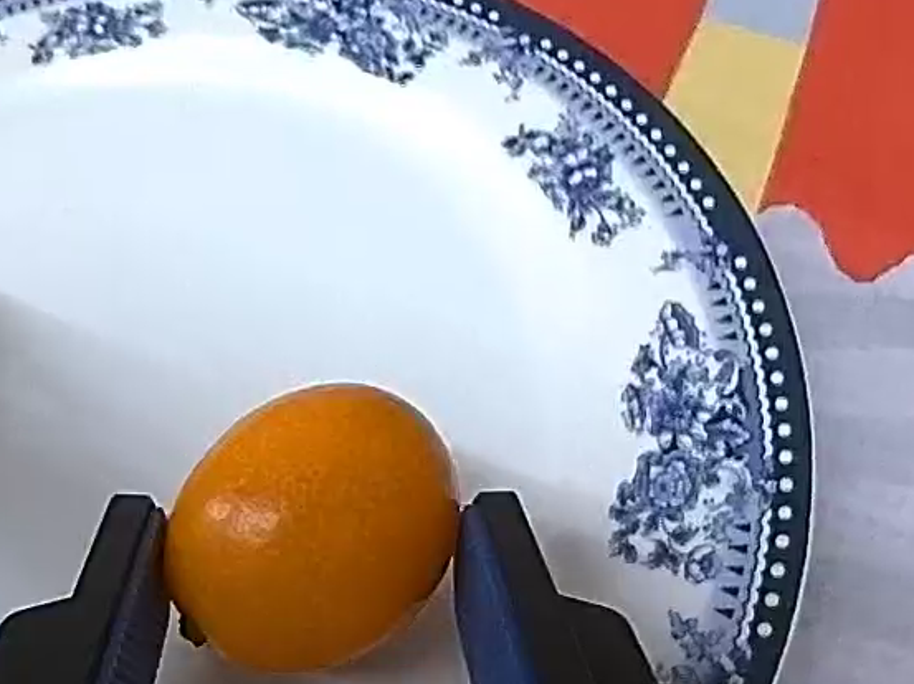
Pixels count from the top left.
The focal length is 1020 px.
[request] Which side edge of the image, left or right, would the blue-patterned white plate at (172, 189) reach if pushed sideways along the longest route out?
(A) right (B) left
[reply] A
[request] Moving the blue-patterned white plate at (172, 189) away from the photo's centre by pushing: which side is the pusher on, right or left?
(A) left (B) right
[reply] B
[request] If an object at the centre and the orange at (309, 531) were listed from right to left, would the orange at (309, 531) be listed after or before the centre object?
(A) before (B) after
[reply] B
